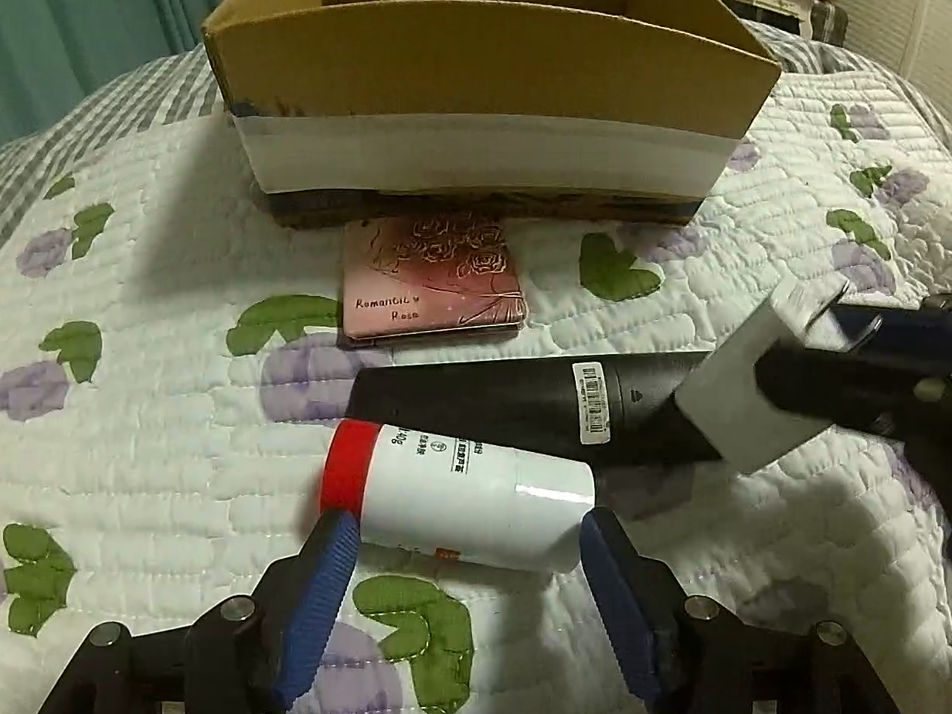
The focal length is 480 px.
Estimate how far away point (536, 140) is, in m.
0.16
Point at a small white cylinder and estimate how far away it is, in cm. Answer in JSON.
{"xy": [455, 499], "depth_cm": 11.9}
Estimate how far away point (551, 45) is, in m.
0.12
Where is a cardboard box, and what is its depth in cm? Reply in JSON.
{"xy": [421, 56], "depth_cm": 12.7}
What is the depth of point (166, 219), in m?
0.20
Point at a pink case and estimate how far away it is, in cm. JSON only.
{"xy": [443, 272], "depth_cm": 18.3}
